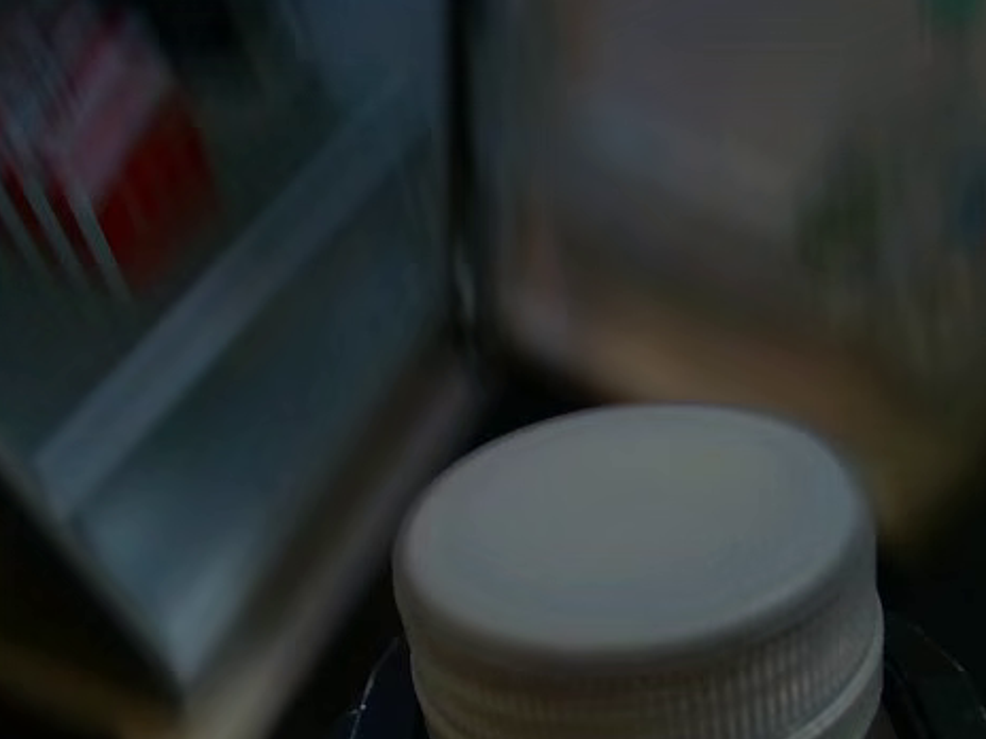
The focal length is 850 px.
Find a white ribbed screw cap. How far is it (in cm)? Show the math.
Pixel: (640, 602)
Edges: (412, 648), (876, 602)
Size in the image = √((876 - 412)² + (648 - 602)²) = 466 px
Actual size ≈ 3.6 cm
Distance = focal length × actual size / size in the image = 850 × 3.6 / 466 = 6.6 cm
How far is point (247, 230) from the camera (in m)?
0.470
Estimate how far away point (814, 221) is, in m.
0.469
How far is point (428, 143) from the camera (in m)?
0.543
